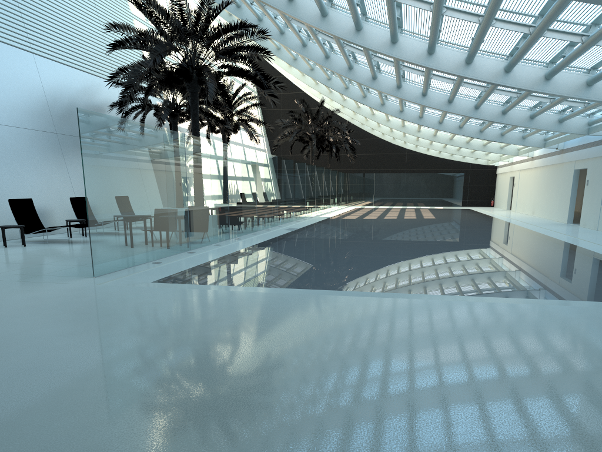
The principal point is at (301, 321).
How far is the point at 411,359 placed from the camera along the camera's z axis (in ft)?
14.9

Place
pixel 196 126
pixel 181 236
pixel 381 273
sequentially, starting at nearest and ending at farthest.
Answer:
pixel 381 273 → pixel 181 236 → pixel 196 126

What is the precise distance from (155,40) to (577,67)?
10.9 m

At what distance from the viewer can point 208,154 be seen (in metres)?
13.1

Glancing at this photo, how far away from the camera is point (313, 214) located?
27786 mm

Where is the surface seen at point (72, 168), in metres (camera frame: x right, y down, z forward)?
(-7.92, -5.29, 17.76)

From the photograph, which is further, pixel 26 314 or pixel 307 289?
pixel 307 289

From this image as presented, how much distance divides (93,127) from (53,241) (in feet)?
23.3

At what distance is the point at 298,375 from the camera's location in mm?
4125

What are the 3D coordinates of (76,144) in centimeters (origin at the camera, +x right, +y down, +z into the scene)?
(-797, -628, 1821)

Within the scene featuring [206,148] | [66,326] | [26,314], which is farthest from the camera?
[206,148]

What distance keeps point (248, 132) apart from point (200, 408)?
24123mm

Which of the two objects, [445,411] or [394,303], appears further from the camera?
[394,303]

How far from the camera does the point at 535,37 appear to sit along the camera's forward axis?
379 inches

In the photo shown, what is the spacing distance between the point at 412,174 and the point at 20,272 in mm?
36854

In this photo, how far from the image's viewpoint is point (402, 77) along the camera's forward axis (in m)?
18.6

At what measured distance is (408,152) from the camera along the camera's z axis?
42267 millimetres

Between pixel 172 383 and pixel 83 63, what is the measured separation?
20.0 meters

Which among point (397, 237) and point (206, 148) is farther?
point (397, 237)

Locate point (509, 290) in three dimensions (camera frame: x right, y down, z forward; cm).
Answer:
(320, -47, 785)

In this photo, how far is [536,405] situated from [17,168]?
16263 mm

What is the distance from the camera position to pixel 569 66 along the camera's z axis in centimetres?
1225

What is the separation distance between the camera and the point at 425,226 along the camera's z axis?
2110 centimetres
